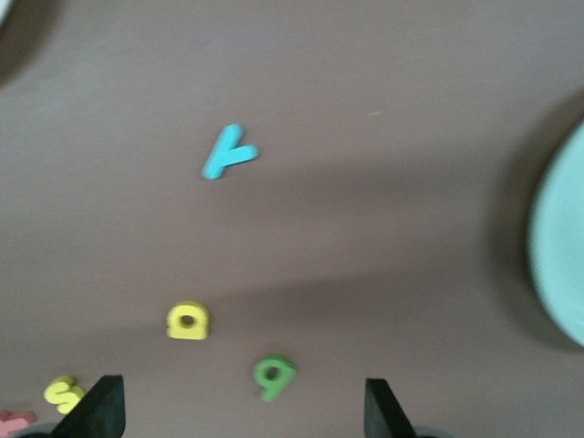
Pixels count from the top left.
Right now, the olive-green round letter at (275, 375) is 5.3in from the gripper tips.
The yellow round letter at (188, 321) is positioned to the gripper's left.
Along the tool axis, the yellow round letter at (188, 321) sits beyond the tool tip by 4.6in.
